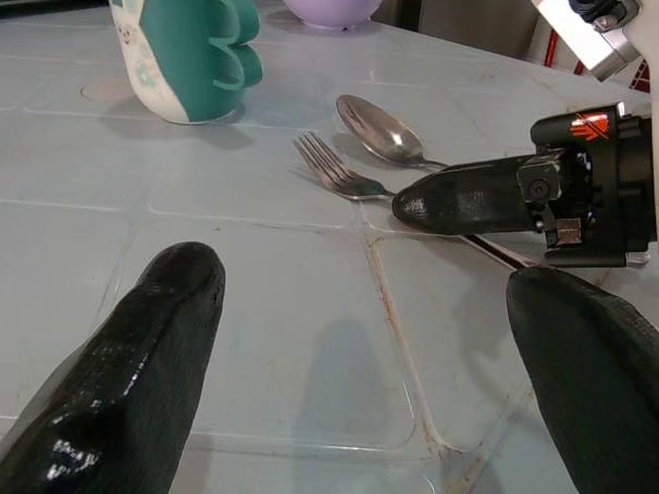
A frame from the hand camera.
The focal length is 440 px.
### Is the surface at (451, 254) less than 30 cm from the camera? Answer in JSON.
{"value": true}

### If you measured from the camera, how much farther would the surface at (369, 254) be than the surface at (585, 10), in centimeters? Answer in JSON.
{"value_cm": 6.3}

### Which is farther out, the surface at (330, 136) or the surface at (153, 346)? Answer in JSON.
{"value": "surface at (330, 136)"}

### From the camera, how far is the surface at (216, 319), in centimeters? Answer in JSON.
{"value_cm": 10.1}

